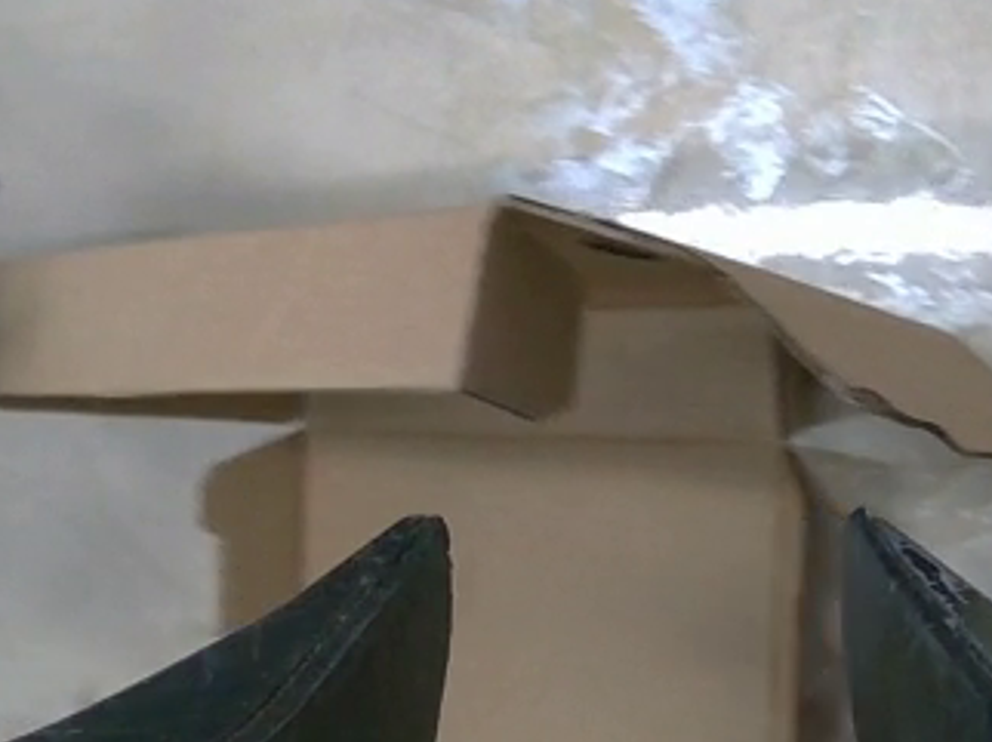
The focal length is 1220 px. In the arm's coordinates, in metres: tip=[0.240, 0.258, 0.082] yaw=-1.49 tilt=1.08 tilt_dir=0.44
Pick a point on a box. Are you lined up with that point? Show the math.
Box: at (540, 377)
Where the gripper would land, going straight down: (864, 533)
Error right in the image ≈ -0.011 m
Error up in the image ≈ 0.021 m
Image right, in the arm's axes = (cos(yaw), sin(yaw)) = (cos(-1.49), sin(-1.49)) = (0.081, -0.997)
Image up, in the arm's axes = (-sin(yaw), cos(yaw)) = (0.997, 0.081)
Move = error right × image right + error up × image up = -0.011 × (0.081, -0.997) + 0.021 × (0.997, 0.081) = (0.020, 0.013) m
New position = tip + move = (0.240, 0.258) + (0.020, 0.013) = (0.260, 0.271) m
Length of the move = √(0.020² + 0.013²) = 0.024 m
Lined up (within 0.02 m)? 0.024 ≥ 0.02, so no
